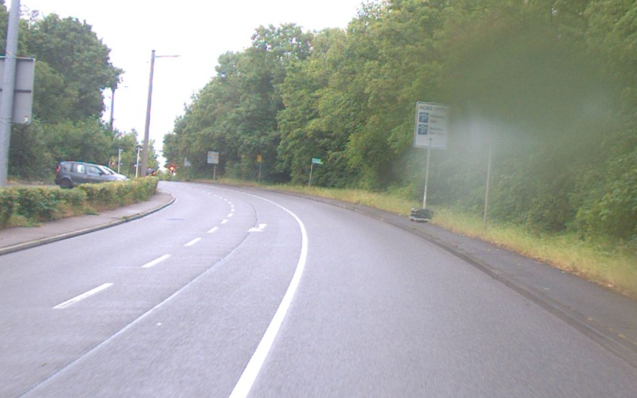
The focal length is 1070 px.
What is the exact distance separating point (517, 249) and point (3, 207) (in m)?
12.3

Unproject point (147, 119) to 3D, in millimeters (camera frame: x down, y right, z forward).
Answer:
(-4580, -10297, 66139)

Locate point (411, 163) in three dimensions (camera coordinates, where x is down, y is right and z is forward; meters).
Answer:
(-1.74, 4.83, 55.84)

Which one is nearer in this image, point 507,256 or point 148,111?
point 507,256

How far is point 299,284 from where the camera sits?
1607cm

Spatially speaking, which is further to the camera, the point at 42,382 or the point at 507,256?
the point at 507,256

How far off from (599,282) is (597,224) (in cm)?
734

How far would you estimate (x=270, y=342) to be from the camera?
10.4 meters

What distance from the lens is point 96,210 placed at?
37552mm

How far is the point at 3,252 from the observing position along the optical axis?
21.2 metres

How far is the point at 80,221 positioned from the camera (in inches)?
1319

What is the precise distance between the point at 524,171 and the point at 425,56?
66.0 ft

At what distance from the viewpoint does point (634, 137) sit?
843 inches

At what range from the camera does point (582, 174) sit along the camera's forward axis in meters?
29.2

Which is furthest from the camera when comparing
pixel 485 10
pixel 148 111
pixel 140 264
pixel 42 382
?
pixel 148 111

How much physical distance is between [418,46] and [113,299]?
39475 mm

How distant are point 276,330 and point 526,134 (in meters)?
21.3

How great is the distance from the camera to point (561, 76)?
95.9 feet

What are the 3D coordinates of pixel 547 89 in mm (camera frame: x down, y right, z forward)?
(-2733, 5992, 27671)

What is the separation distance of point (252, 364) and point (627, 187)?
14.9m

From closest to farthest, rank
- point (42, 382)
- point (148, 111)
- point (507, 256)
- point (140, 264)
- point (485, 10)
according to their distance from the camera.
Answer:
1. point (42, 382)
2. point (140, 264)
3. point (507, 256)
4. point (485, 10)
5. point (148, 111)

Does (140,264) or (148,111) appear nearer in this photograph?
(140,264)

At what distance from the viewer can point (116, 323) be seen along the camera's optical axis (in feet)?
38.4
